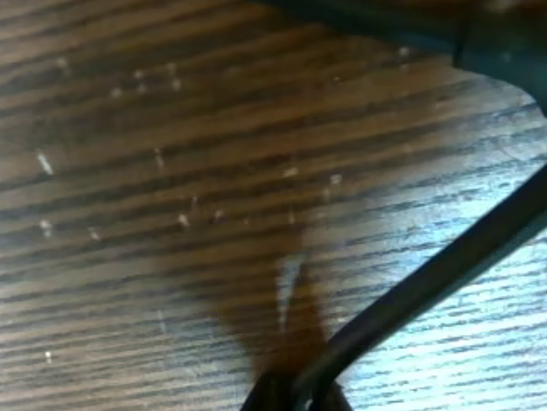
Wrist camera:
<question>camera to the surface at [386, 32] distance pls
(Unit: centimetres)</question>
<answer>6.2 cm</answer>
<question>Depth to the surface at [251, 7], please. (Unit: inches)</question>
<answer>2.5 in</answer>
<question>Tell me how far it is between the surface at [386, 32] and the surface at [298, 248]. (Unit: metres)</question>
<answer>0.033 m</answer>
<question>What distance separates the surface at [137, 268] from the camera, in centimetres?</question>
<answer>8.5 cm</answer>
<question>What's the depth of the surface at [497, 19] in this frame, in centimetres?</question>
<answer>6.0 cm</answer>
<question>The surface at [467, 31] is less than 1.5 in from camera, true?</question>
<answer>no</answer>
